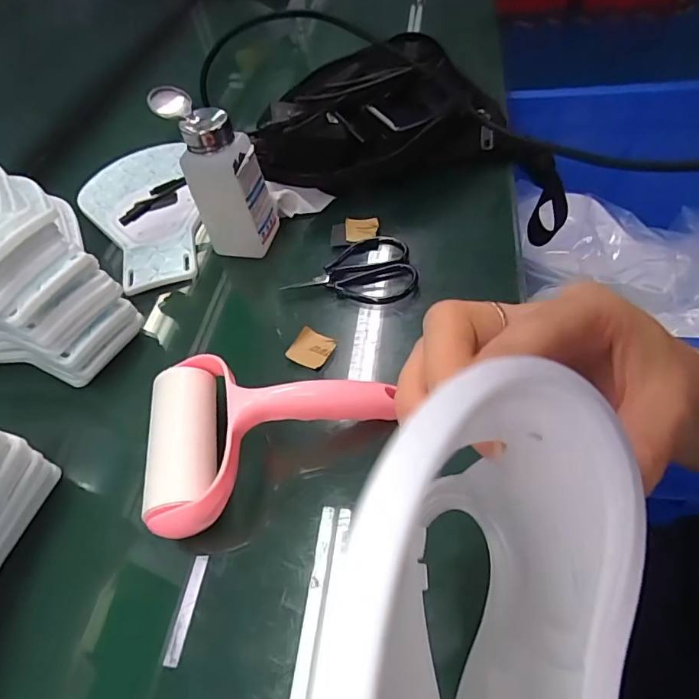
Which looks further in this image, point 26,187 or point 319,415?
point 26,187

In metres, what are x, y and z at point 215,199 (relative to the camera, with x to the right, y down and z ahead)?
(-0.118, -0.131, 0.419)

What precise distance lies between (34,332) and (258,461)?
0.180 metres

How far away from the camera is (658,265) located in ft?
1.996

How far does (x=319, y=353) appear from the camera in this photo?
0.389 m

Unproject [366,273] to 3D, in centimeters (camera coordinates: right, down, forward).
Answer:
(1.5, -6.9, 43.2)

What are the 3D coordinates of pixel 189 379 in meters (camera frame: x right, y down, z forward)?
(-0.114, 0.021, 0.345)

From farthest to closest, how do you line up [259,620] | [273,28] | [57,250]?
[273,28] → [57,250] → [259,620]

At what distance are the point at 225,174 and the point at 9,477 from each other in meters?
0.264

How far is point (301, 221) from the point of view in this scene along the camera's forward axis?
50.1 cm

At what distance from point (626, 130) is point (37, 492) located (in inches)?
35.09

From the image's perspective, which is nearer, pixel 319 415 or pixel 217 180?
pixel 319 415

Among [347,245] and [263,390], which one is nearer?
[263,390]

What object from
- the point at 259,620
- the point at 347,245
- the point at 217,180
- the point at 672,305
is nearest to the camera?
the point at 259,620

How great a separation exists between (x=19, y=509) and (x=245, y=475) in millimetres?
141

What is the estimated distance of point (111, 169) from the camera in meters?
0.593

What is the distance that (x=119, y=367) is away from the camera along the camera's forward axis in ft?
1.395

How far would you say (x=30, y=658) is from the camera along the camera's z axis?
1.807 ft

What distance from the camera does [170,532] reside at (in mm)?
292

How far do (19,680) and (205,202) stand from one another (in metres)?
0.557

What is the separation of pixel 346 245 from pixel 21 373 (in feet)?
1.034

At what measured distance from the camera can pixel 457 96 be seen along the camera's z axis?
0.477 m

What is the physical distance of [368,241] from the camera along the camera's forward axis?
1.496 feet
